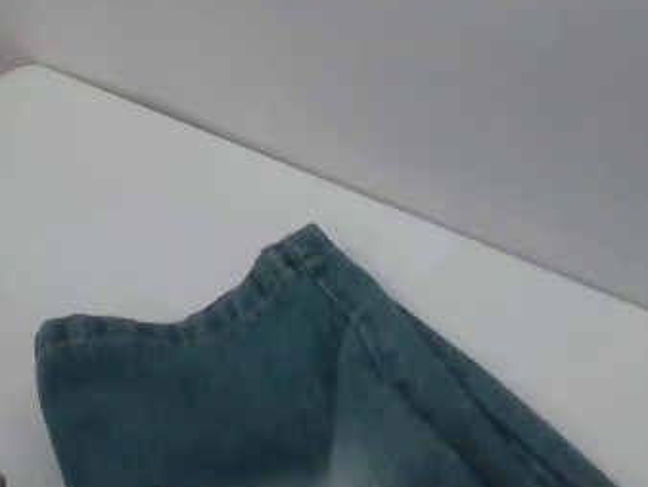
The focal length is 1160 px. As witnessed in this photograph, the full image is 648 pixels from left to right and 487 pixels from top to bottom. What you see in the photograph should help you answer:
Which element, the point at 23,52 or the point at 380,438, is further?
the point at 23,52

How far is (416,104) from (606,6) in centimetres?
14.1

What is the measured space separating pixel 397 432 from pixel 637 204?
0.454 ft

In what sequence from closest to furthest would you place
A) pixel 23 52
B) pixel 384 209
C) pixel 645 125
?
pixel 645 125 → pixel 384 209 → pixel 23 52

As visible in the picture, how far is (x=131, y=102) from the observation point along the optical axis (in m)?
0.794

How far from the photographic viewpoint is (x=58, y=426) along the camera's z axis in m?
0.566

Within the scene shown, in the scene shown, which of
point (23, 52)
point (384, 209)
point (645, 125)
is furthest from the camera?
point (23, 52)

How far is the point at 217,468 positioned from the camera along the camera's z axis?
1.722 feet

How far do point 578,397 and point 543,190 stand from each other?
0.299 ft

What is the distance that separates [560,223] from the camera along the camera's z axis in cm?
53.3

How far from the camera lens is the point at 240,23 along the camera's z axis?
60.9 cm

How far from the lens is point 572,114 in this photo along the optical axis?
0.473 m

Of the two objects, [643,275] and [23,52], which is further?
[23,52]

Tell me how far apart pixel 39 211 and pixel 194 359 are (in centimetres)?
21.0

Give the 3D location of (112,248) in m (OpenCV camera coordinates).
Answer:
(-0.125, 0.003, 0.680)

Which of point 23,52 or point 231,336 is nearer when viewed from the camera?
point 231,336

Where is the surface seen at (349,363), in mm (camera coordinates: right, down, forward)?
(12, 56, 544)

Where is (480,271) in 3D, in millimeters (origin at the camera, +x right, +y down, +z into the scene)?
(76, 13, 578)

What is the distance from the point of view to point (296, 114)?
635mm

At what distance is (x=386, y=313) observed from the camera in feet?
1.820

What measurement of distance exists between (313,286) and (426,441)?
11.6 centimetres

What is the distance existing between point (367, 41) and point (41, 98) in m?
0.381

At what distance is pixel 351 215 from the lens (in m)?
0.637
